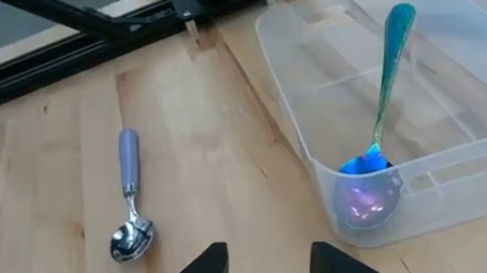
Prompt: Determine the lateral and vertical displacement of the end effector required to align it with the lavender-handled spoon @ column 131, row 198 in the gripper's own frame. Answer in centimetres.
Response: Go 9.8 centimetres left and 6.7 centimetres down.

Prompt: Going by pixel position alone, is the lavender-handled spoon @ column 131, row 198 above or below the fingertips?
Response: The lavender-handled spoon @ column 131, row 198 appears above the fingertips in the frame.

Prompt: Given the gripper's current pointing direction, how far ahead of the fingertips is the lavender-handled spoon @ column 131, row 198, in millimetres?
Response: That'd be 208 millimetres.

